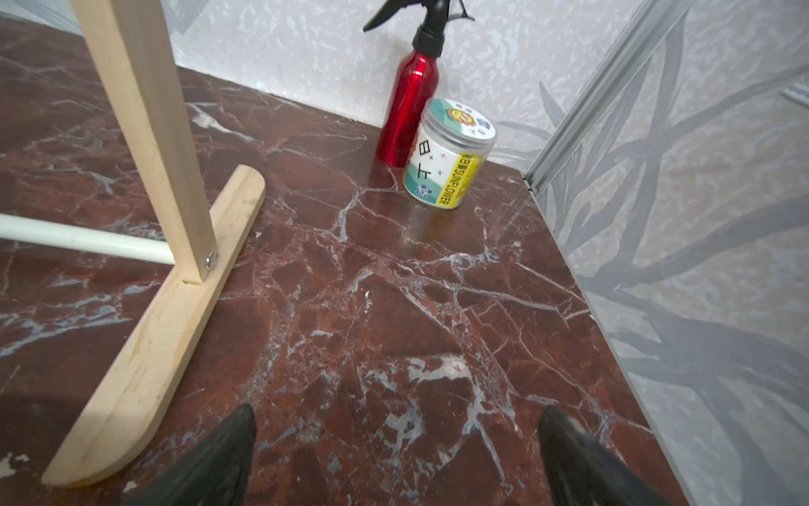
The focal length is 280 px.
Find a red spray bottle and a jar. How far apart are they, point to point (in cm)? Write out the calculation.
Red spray bottle: pixel (417, 74), depth ≈ 29.9 cm
Jar: pixel (456, 138), depth ≈ 28.0 cm
Difference in the image plane ≈ 7.9 cm
Depth difference = 29.9 - 28.0 = 1.9 cm
Distance = √(difference in the image plane² + depth difference²) = √(7.9² + 1.9²) = 8.1 cm
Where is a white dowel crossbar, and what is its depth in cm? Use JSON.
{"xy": [130, 245], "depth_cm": 17.8}
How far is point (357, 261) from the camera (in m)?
0.255
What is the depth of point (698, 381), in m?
0.273
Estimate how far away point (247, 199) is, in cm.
24.5
